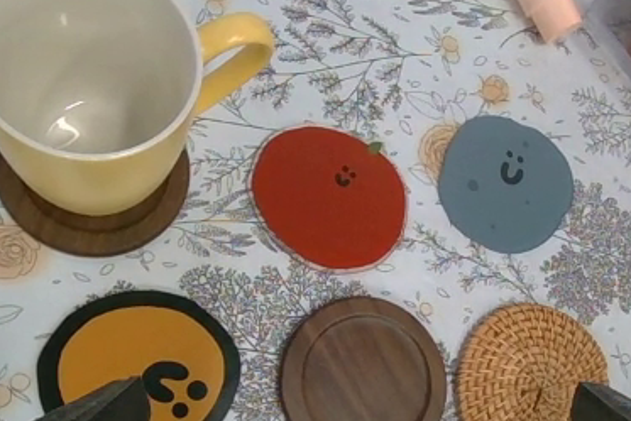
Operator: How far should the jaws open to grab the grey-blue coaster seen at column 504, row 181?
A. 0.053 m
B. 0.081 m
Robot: B.
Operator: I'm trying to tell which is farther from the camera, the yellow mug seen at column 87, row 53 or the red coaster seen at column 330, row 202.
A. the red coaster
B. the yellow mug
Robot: A.
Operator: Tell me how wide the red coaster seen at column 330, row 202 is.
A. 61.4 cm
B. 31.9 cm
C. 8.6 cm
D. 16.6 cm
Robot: C.
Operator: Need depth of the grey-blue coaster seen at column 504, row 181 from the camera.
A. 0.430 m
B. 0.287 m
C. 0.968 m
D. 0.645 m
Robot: A.
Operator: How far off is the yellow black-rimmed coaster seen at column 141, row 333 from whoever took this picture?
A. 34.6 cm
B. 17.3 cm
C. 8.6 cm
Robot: A.
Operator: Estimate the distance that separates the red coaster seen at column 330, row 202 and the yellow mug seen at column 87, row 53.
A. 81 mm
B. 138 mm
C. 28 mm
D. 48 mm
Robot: B.
